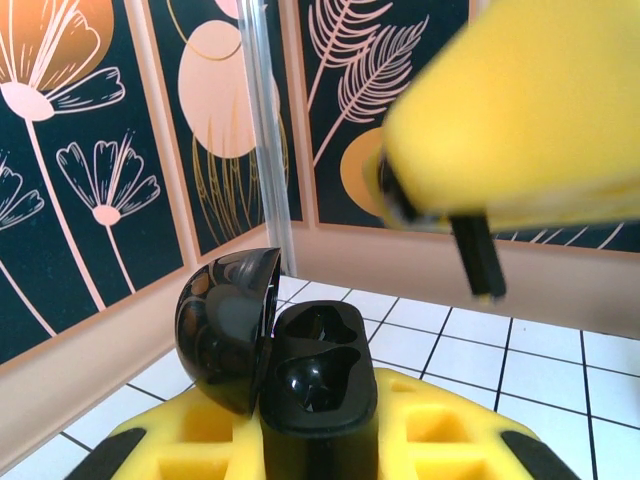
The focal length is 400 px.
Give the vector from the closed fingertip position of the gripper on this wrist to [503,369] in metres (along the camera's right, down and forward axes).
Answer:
(0.262, 0.146, 0.464)

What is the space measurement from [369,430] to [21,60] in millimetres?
597

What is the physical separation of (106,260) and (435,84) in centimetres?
63.2

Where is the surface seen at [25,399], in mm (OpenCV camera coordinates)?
(-380, 204, 509)

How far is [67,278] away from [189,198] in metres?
0.245

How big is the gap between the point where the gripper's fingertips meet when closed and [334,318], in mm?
16

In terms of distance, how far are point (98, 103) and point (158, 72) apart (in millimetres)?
123

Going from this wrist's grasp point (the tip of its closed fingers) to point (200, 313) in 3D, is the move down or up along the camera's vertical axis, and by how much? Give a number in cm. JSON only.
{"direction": "up", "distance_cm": 2.1}

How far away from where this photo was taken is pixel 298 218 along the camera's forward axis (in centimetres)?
91.9

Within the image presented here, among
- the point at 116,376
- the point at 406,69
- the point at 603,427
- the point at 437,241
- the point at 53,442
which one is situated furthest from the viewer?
the point at 437,241

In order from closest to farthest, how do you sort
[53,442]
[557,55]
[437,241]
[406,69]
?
[557,55] → [53,442] → [406,69] → [437,241]

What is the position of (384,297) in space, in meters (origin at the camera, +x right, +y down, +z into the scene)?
(0.130, 0.108, 0.775)

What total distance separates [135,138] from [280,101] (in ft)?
1.086

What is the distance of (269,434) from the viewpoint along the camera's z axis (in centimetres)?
6.5

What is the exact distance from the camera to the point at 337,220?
87.1 cm

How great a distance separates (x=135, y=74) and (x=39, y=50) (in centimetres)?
13.3

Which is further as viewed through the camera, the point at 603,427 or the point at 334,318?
the point at 603,427

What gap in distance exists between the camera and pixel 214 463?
2.25 inches

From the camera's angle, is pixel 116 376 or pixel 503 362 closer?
pixel 503 362

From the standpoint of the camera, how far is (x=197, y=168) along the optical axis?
724mm

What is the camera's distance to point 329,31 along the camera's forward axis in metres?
0.728

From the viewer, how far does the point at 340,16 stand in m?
0.708

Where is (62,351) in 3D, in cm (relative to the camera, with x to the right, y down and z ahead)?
(-35.5, 15.2, 54.4)

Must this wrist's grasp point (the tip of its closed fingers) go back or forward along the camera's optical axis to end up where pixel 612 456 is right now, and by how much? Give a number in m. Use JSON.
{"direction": "forward", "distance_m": 0.326}

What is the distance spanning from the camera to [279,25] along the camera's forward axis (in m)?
0.770

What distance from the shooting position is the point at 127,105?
1.941 ft

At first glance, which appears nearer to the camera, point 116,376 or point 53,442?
point 53,442
